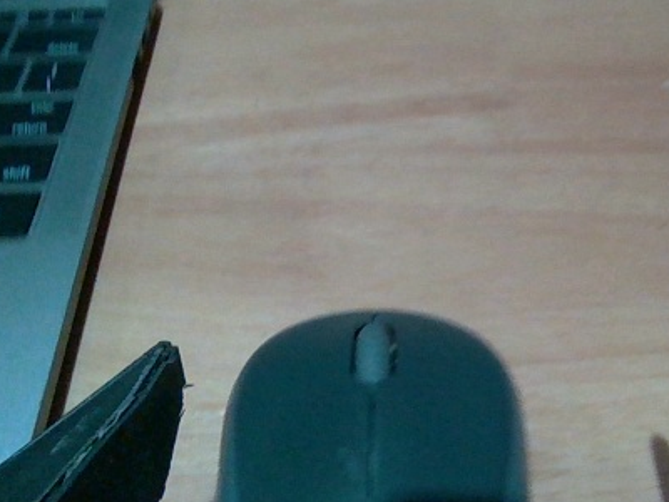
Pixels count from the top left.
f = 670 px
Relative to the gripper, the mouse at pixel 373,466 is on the left.
